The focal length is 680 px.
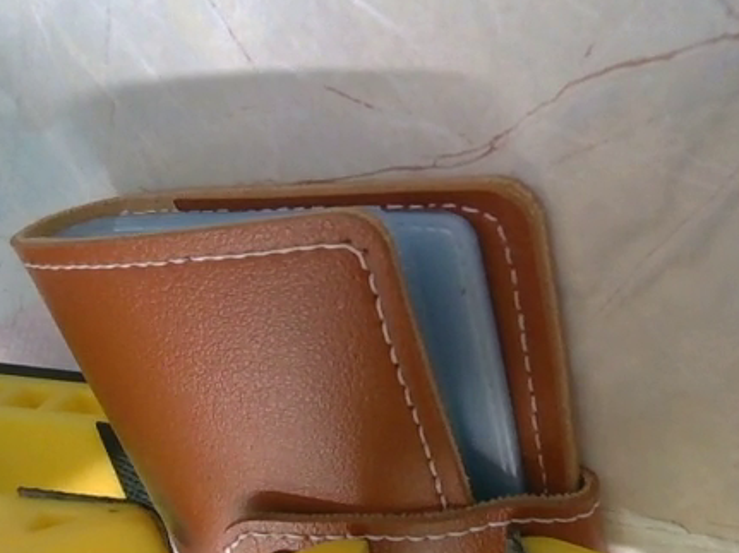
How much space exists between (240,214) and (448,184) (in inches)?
1.11

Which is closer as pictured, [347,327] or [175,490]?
[347,327]

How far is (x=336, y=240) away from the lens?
7.1cm

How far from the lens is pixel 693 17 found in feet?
0.182

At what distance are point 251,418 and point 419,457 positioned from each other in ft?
0.071

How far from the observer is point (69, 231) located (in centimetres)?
9.6

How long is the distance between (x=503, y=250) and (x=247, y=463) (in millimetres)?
43

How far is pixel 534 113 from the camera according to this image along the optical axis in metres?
0.068

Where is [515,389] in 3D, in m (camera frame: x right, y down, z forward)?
(0.018, 0.014, 0.079)

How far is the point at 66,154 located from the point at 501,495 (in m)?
0.094

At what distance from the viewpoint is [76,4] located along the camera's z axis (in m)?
0.102

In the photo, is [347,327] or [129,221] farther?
[129,221]

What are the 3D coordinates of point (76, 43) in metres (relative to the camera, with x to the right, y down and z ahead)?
(-0.044, -0.035, 0.106)

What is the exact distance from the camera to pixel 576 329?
0.078 m

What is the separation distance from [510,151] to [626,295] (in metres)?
0.020

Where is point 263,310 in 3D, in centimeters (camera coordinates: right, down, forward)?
(-1.2, 0.4, 7.8)

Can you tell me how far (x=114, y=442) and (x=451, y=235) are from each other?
9.2cm

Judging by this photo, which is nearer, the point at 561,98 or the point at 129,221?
the point at 561,98

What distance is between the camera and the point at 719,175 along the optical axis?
6.0cm

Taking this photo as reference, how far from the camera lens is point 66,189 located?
0.425 feet

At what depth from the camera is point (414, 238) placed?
74mm
